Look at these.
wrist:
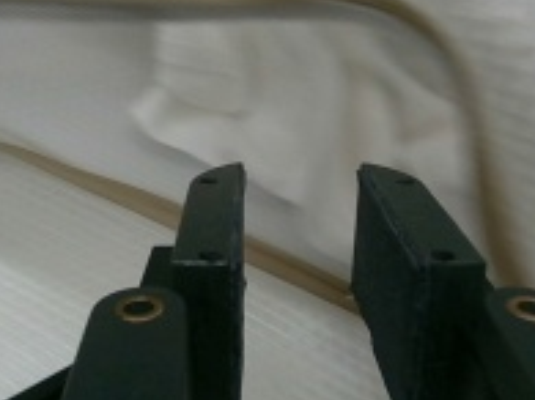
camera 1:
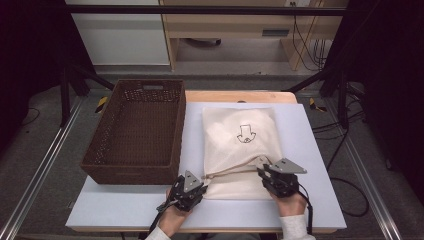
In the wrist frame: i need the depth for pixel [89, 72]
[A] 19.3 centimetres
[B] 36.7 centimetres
[A] 19.3 centimetres
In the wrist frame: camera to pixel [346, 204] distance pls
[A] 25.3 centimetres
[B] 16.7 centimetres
[B] 16.7 centimetres
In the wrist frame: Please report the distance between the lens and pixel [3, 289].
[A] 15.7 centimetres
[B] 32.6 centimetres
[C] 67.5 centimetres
[A] 15.7 centimetres
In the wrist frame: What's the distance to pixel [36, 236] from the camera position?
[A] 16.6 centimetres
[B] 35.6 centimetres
[A] 16.6 centimetres
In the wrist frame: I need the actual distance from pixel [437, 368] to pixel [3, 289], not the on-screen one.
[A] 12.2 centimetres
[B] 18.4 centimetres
[A] 12.2 centimetres
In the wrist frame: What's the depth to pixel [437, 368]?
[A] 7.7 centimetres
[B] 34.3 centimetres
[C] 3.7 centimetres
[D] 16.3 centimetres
[A] 7.7 centimetres
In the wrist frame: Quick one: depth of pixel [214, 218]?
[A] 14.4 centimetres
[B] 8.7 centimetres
[B] 8.7 centimetres
